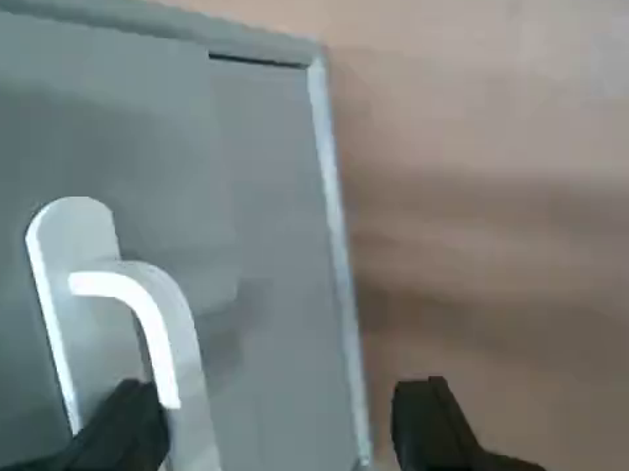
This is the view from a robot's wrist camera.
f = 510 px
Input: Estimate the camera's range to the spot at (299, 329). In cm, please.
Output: 32.9 cm
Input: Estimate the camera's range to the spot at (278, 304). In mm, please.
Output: 304 mm
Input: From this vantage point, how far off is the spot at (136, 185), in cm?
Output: 19.2 cm
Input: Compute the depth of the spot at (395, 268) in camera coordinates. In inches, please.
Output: 15.1 in
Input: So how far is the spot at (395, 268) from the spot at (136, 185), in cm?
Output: 23.5 cm
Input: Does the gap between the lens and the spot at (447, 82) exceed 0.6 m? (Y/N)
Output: N
